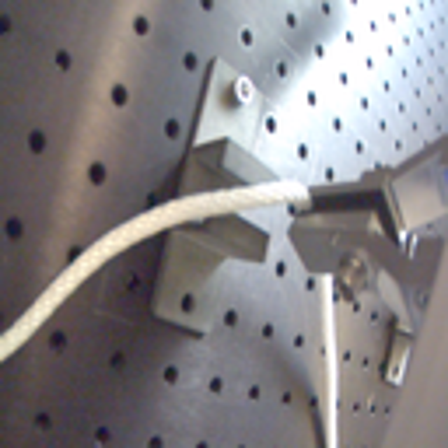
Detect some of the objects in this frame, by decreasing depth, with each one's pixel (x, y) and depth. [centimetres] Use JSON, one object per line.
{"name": "silver metal bolt", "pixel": [243, 89], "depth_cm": 16.1}
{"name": "gray metal bracket", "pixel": [229, 117], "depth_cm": 15.9}
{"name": "white cord", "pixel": [218, 201], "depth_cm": 11.8}

